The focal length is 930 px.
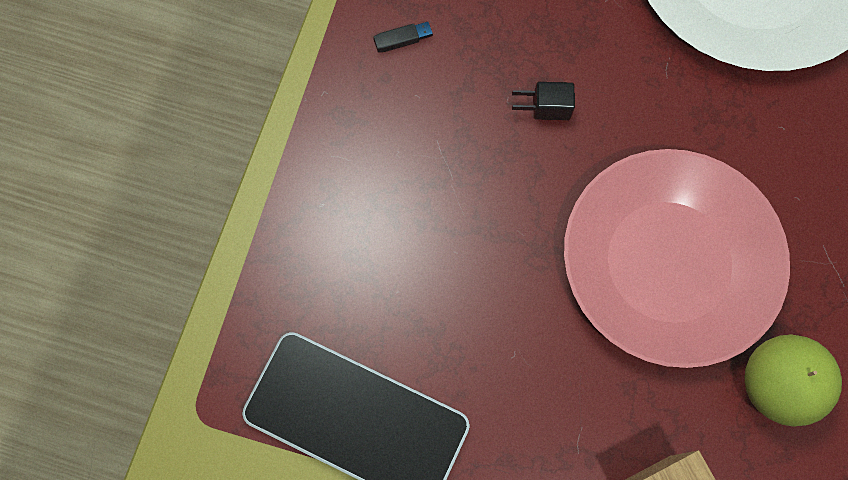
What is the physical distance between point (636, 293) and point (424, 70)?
0.814 ft

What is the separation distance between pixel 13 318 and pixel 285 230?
80.5cm

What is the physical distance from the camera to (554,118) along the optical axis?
74.8 centimetres

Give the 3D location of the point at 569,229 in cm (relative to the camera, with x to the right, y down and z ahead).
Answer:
(11.0, -0.8, 70.4)

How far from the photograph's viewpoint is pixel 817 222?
2.403 feet

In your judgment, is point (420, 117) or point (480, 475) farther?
point (420, 117)

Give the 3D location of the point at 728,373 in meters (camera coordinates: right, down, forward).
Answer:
(0.229, 0.100, 0.699)

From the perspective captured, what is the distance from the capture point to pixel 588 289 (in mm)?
699

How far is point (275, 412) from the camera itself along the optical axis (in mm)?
680

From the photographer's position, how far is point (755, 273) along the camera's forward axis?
709 millimetres

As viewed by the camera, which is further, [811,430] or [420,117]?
[420,117]

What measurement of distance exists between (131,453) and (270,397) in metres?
0.712

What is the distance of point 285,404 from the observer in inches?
26.85

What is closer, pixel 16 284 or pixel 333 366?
pixel 333 366

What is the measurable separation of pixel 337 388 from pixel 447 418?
0.274 feet

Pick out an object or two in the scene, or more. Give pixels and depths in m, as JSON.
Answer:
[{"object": "phone", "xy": [353, 415], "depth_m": 0.680}, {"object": "plate", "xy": [677, 258], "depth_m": 0.719}]

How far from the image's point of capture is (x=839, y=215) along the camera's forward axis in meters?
0.734

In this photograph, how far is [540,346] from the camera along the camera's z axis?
70.4cm
